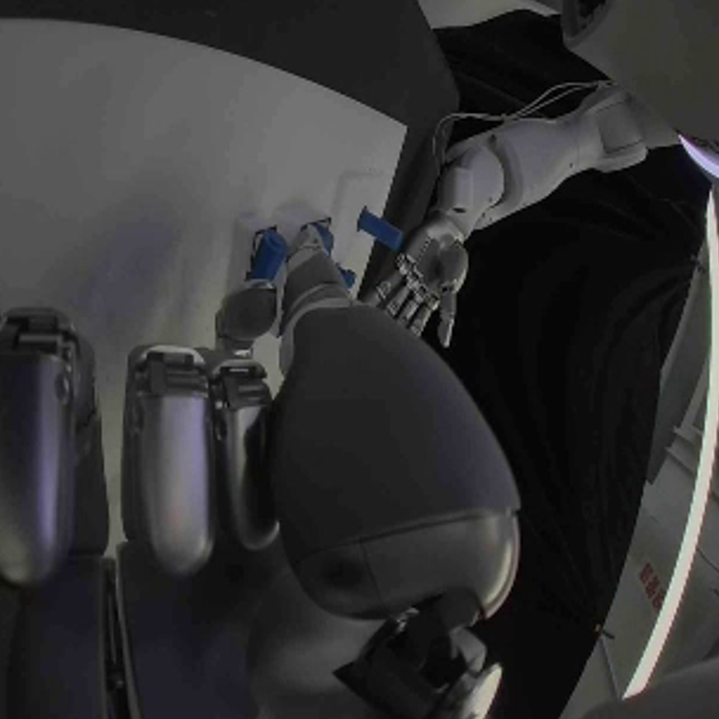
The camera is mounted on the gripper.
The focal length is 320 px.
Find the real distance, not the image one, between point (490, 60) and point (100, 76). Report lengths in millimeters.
about 1441 millimeters
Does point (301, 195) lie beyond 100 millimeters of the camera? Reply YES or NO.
YES
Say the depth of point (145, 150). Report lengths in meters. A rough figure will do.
about 0.09 meters
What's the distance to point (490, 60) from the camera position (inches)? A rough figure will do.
about 40 inches
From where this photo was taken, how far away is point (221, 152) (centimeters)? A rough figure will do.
about 12 centimeters
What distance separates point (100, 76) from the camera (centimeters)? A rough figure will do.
about 6 centimeters
